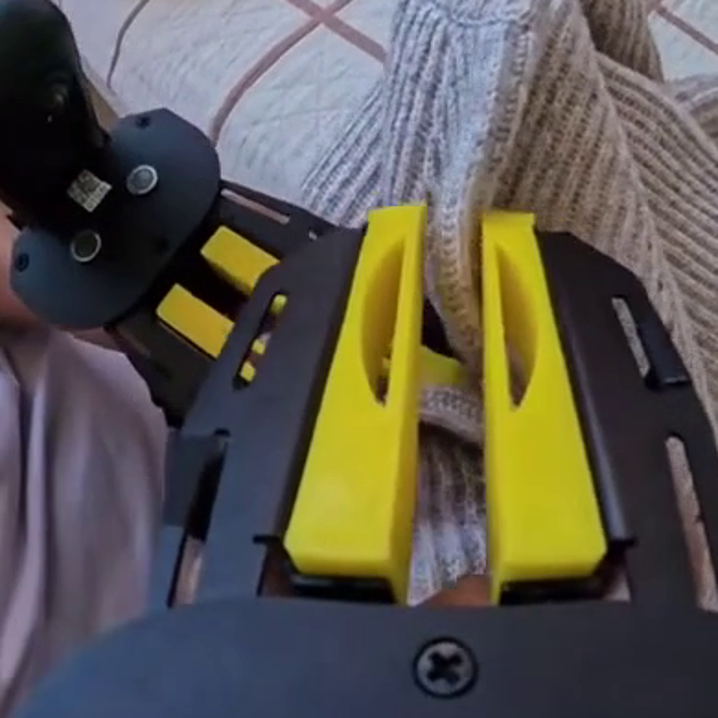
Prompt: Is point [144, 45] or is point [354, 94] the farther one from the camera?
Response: point [144, 45]

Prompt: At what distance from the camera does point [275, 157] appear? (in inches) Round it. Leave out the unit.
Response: 14

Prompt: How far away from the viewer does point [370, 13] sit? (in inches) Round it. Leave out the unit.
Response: 13

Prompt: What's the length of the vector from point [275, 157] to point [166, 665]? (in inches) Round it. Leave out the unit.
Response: 14

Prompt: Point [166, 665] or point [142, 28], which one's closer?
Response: point [166, 665]

